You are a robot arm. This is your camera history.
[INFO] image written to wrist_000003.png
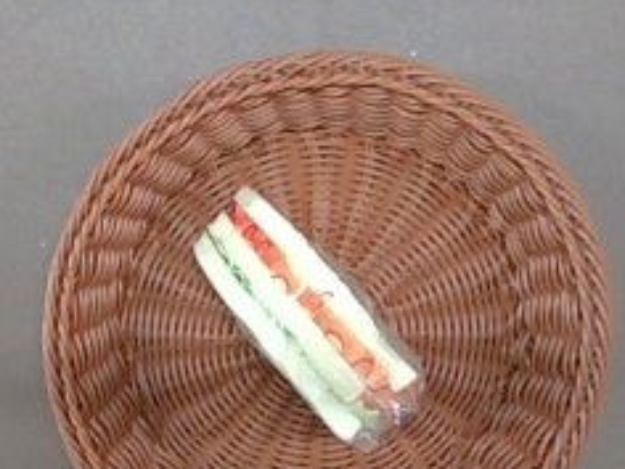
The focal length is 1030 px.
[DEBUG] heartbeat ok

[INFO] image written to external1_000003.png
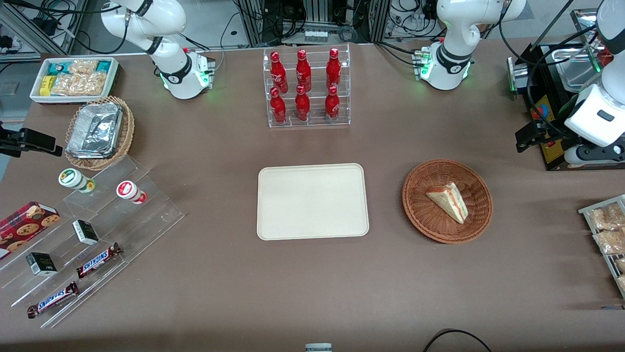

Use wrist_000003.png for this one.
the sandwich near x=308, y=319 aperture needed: 5.1 cm
